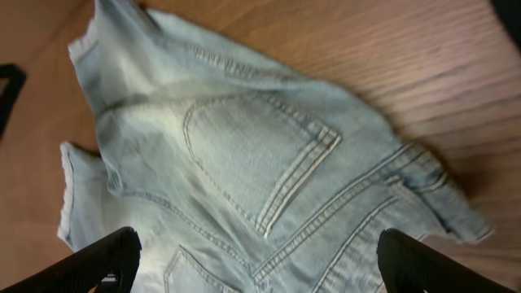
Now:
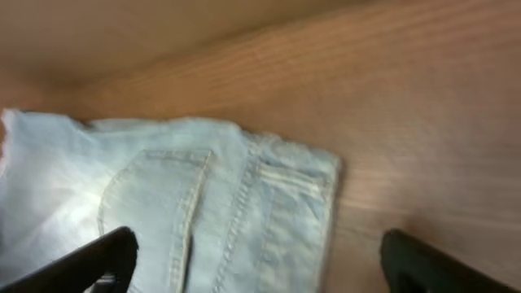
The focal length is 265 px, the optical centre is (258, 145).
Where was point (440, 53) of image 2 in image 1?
out of view
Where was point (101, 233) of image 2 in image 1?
[133, 106]
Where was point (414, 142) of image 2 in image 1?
out of view
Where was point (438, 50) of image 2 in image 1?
out of view
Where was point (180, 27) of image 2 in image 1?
out of view
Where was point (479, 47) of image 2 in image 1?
out of view
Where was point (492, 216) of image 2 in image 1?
out of view
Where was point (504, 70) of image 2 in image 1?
out of view
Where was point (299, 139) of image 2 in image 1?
out of view
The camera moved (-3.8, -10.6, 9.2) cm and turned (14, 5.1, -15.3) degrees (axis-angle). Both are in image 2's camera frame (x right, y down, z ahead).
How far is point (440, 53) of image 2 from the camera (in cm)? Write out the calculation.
Same point in image 1: out of view, so can't triangulate
Depth ≈ 16.8 cm
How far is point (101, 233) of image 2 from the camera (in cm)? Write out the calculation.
Same point in image 1: (133, 106)
Lens distortion: small
Corrected for the turn = (133, 106) rotated by (-14, -5.1, 15.3) degrees = (113, 134)
Parallax in y = 134 − 233 = -99 px
Pixels from centre = 134 − 145 = -11 px
Depth = (focal length × move down − pixels from centre × move ahead) ÷ parallax = (265 × (-10.6) − (-11) × 9.2) ÷ (-99) = (-2809 − (-101.2)) ÷ (-99) = -2707.8 ÷ (-99) = 27.4 cm
